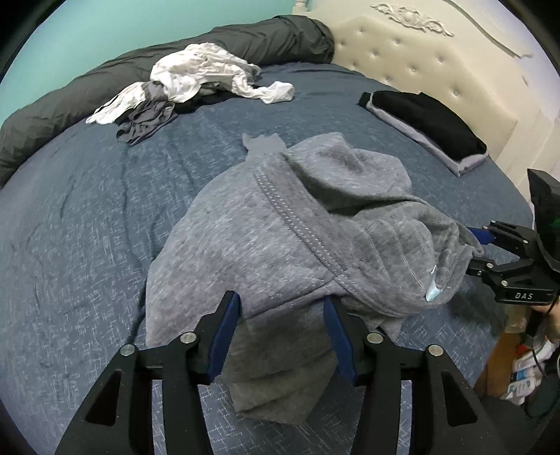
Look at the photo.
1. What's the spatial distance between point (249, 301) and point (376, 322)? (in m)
0.078 metres.
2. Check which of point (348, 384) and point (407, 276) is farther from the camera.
Point (348, 384).
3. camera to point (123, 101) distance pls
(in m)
0.452 metres.
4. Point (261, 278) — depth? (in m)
0.114 metres.
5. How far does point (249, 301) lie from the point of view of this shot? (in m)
0.111 metres.
